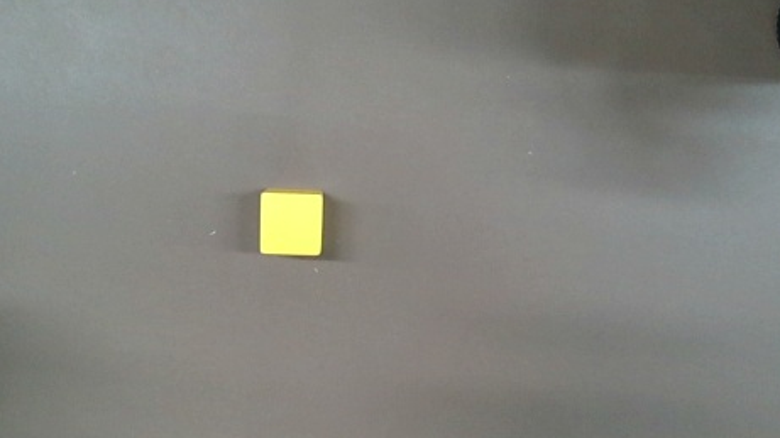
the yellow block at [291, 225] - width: 5 cm
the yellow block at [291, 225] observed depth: 53 cm
